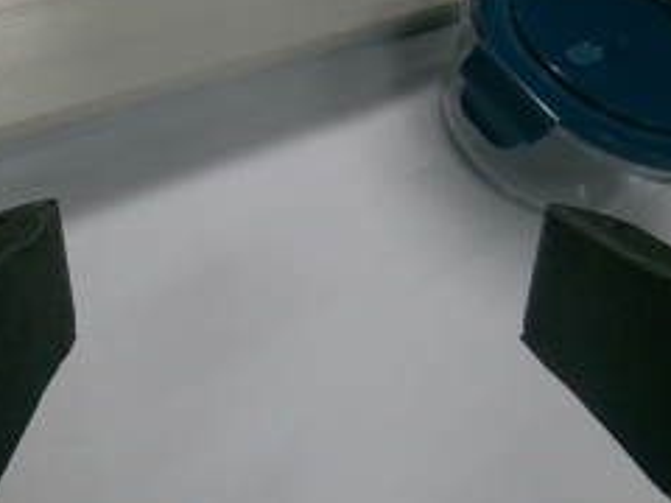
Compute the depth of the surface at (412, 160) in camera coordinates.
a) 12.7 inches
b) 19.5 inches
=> a) 12.7 inches
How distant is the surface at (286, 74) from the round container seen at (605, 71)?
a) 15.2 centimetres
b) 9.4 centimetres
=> a) 15.2 centimetres
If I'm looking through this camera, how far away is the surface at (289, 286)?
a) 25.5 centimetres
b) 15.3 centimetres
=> a) 25.5 centimetres
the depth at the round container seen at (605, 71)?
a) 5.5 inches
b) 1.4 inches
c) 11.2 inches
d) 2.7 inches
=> c) 11.2 inches
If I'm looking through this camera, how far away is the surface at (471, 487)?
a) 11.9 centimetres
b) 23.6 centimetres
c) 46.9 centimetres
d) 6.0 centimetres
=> b) 23.6 centimetres
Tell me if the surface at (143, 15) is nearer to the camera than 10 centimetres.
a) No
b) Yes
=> a) No
